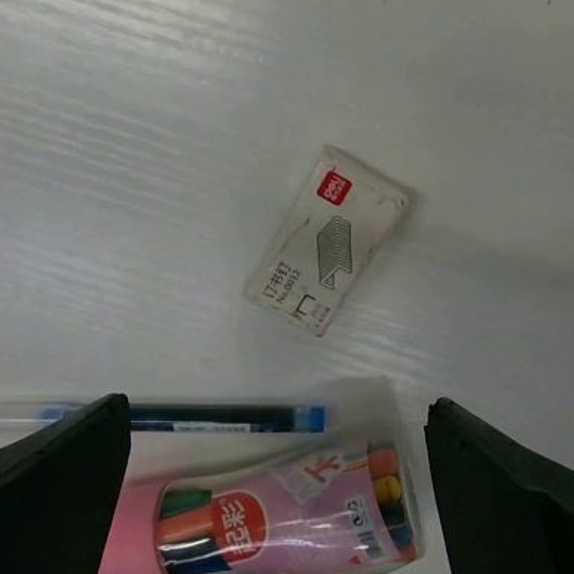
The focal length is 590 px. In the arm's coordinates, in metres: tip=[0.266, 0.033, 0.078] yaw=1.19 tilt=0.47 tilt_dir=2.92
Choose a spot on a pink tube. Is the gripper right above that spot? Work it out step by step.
Pink tube: at (271, 530)
Going straight down, the gripper lands at: (295, 330)
Gap right in the picture ≈ -0.006 m
Gap up in the picture ≈ -0.065 m
Picture right, in the arm's axes = (cos(yaw), sin(yaw)) = (cos(1.19), sin(1.19)) = (0.372, 0.928)
Picture up, in the arm's axes = (-sin(yaw), cos(yaw)) = (-0.928, 0.372)
Move = gap right × picture right + gap up × picture up = -0.006 × (0.372, 0.928) + (-0.065) × (-0.928, 0.372) = (0.058, -0.030) m
Target = tip + move = (0.266, 0.033) + (0.058, -0.030) = (0.324, 0.003) m
Distance to move = √(0.058² + (-0.030)²) = 0.065 m
Lined up (within 0.02 m)? 0.065 ≥ 0.02, so no
